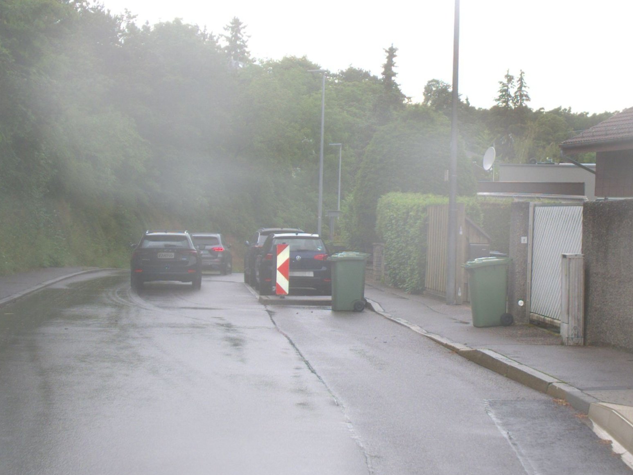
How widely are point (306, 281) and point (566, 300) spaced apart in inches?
335

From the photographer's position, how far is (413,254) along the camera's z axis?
31.4 m

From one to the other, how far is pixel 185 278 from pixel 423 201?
6076 millimetres

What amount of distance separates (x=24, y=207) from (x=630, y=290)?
2920 cm

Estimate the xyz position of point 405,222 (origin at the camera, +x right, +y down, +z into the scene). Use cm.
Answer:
(206, -34, 3234)

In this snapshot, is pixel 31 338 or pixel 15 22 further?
pixel 15 22

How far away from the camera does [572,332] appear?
17.8 m

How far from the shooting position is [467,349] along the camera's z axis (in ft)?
58.9

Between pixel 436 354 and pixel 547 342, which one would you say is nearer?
pixel 436 354

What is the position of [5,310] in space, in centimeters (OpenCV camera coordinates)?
(-553, 128, 2485)

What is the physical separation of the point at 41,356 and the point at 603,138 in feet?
92.1

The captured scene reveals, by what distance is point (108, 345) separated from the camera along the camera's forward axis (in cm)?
1773

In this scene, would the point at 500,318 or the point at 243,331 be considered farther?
the point at 243,331

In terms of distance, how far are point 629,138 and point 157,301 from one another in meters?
17.2

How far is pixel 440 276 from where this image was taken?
29.5 m

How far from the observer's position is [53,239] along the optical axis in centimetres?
4747

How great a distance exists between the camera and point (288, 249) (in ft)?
91.1

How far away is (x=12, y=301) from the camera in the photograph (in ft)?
85.4

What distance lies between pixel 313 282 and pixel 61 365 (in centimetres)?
1706

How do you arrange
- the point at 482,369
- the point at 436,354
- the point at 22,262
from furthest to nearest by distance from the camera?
the point at 22,262, the point at 436,354, the point at 482,369

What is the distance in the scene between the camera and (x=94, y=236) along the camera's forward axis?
200 feet

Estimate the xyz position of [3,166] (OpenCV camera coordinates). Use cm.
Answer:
(-918, -207, 4095)

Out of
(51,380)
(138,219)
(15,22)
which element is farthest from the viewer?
(138,219)
